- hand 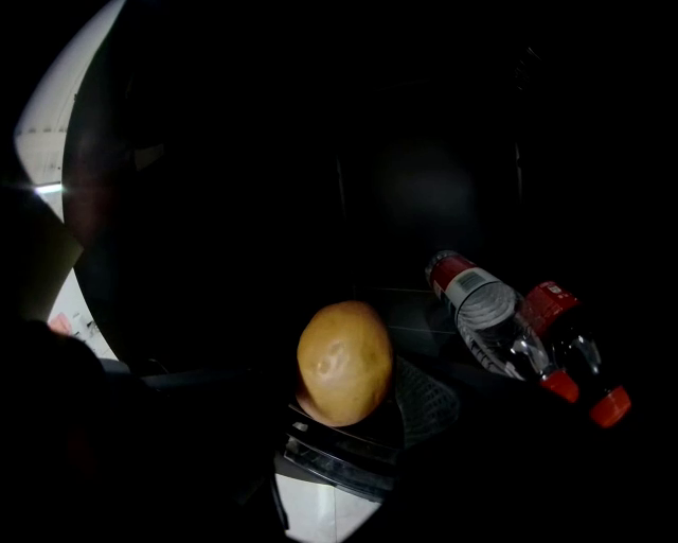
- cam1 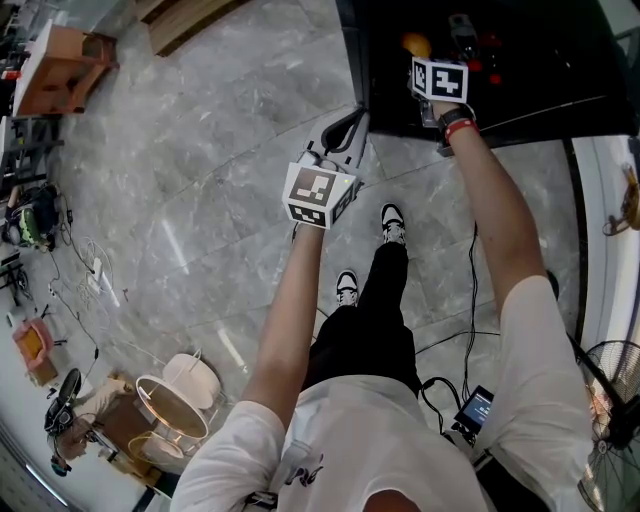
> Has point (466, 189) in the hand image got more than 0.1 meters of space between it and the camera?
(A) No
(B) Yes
(B)
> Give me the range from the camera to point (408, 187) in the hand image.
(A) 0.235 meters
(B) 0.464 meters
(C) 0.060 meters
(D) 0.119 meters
(A)
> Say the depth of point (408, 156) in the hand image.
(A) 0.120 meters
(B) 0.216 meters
(B)
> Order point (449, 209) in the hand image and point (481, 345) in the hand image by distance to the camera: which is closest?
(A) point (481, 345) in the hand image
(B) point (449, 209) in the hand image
(A)
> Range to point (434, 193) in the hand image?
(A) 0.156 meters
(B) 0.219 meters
(B)
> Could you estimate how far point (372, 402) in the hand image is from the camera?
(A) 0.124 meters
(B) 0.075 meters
(B)
